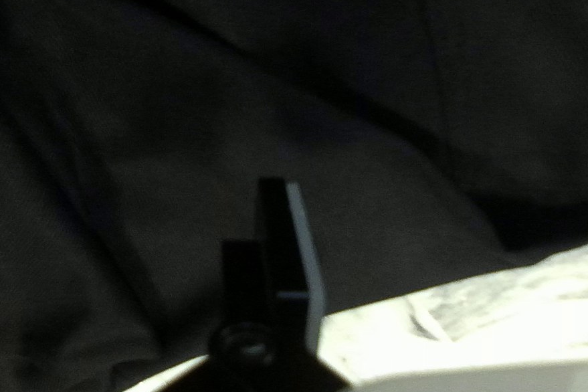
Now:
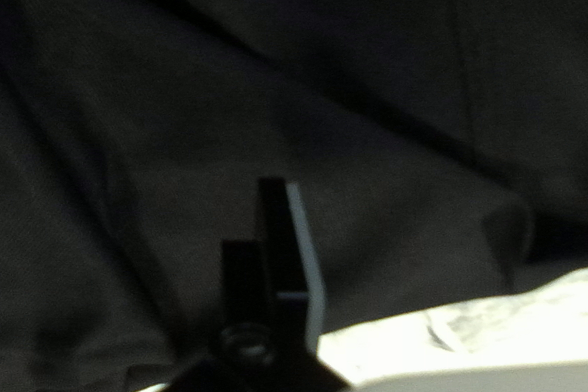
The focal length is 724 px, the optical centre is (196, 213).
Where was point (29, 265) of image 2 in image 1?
[13, 266]
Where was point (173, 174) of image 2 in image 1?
[153, 169]
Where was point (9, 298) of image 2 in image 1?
out of view
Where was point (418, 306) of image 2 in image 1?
[395, 292]
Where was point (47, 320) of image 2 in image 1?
[32, 321]
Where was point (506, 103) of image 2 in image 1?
[477, 87]
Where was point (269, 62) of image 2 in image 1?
[244, 54]
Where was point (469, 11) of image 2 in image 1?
out of view
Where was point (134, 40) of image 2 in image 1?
[111, 35]
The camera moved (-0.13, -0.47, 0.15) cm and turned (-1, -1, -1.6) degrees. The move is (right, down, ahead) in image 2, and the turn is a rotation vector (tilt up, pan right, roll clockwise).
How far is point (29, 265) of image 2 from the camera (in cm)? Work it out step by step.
Match in image 1: (13, 266)
Lens distortion: small
With the camera's turn undone = (13, 266) rotated by (1, 1, 1.6) degrees = (25, 248)
Shift in y = 248 - 265 = -17 px
Pixels from centre = 248 - 213 = 35 px
Depth = (focal length * move down - pixels from centre * move ahead) / shift = (724 * (-0.47) - 35 * 0.15) / (-17) = (-340.28 - 5.25) / (-17) = -345.53 / (-17) = 20.3 cm
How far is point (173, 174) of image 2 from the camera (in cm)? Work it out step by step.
Match in image 1: (153, 169)
Lens distortion: small
With the camera's turn undone = (153, 169) rotated by (1, 1, 1.6) degrees = (167, 155)
Shift in y = 155 - 174 = -19 px
Pixels from centre = 155 - 213 = -58 px
Depth = (focal length * move down - pixels from centre * move ahead) / shift = (724 * (-0.47) - (-58) * 0.15) / (-19) = (-340.28 - (-8.7)) / (-19) = -331.58 / (-19) = 17.5 cm
